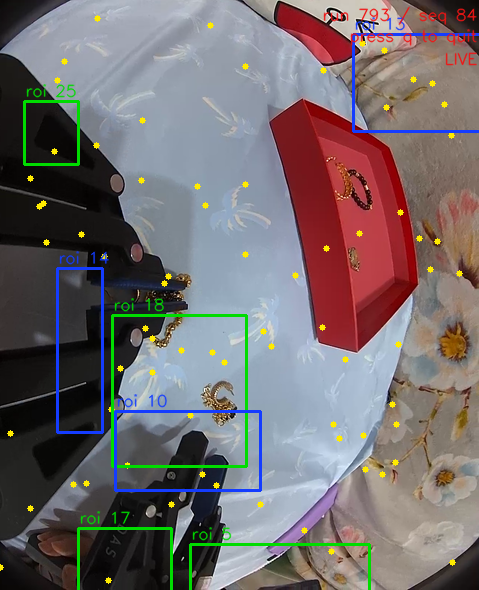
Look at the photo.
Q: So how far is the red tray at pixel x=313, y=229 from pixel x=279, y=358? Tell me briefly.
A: Around 0.120 m, point to point.
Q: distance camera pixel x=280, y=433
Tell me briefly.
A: I'd estimate 0.208 m.
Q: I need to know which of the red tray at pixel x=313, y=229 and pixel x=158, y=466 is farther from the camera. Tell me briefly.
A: That would be the red tray at pixel x=313, y=229.
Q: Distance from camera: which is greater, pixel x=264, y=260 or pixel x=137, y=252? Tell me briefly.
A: Pixel x=264, y=260 is the farther one.
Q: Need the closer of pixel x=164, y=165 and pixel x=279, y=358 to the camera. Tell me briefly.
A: Pixel x=164, y=165 is nearer.
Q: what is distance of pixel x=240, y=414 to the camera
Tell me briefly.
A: Roughly 0.172 m.
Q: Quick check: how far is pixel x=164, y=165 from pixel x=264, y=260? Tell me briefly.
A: They're about 0.105 m apart.
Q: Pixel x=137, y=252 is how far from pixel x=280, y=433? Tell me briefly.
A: 0.225 m
